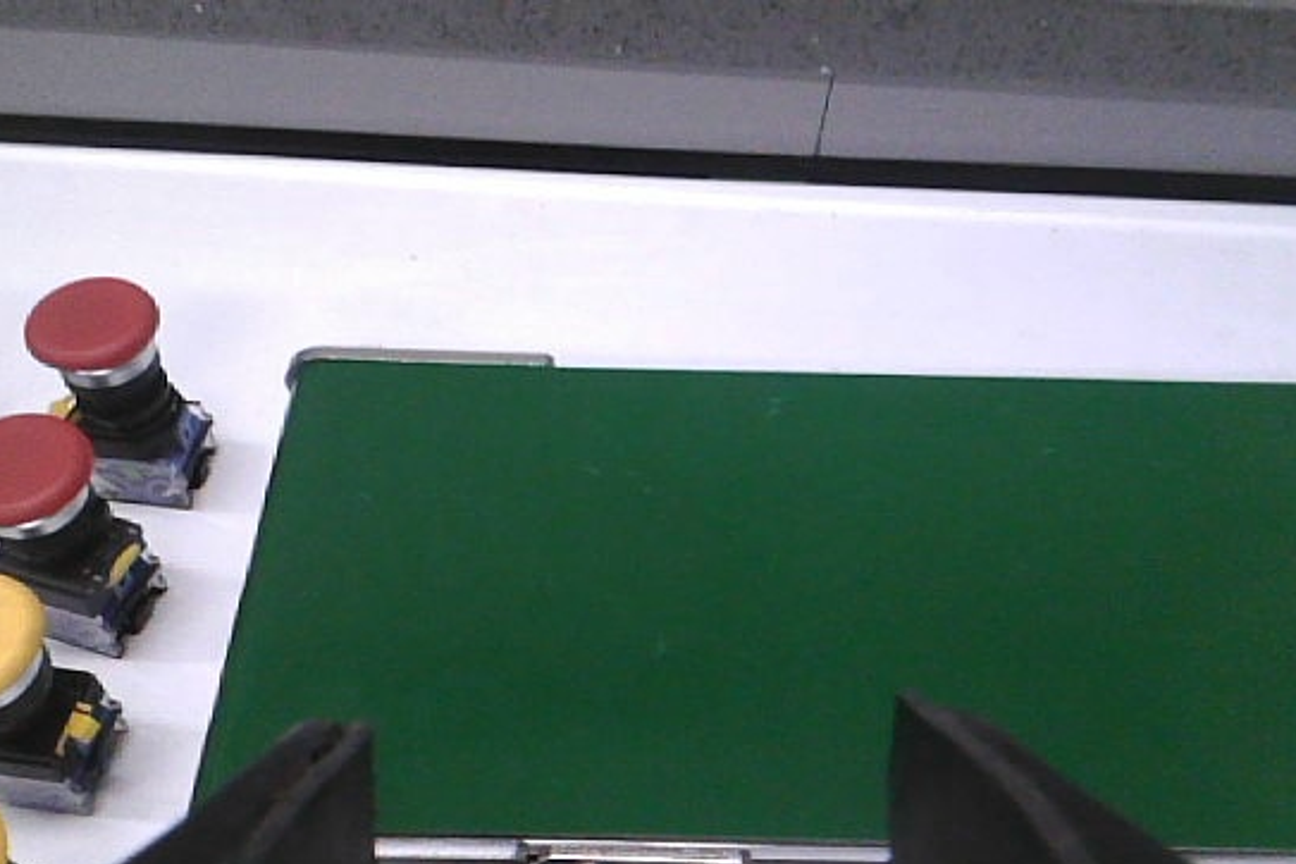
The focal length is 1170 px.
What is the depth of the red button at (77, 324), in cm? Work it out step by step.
Physical span ≈ 3.7 cm
Opposite edges: (27, 324), (156, 324)
Span in the image = 156 - 27 = 129 px
Depth = focal length × physical span / span in the image = 1170 × 3.7 / 129 = 33.6 cm
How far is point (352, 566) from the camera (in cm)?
30.9
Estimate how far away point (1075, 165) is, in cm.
52.2
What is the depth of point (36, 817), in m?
0.337
